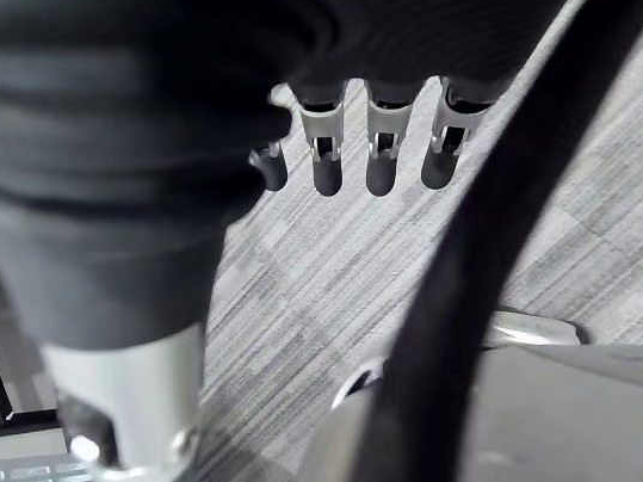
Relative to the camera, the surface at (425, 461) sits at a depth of 7.1 cm.
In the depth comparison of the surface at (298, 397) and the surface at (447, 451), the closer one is the surface at (447, 451).
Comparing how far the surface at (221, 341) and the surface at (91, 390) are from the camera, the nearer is the surface at (91, 390).
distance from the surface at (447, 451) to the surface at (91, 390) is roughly 7.0 cm
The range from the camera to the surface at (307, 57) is 6.3 cm.
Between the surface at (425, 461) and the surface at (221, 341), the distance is 87.9 cm.
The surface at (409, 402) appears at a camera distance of 7.2 cm.
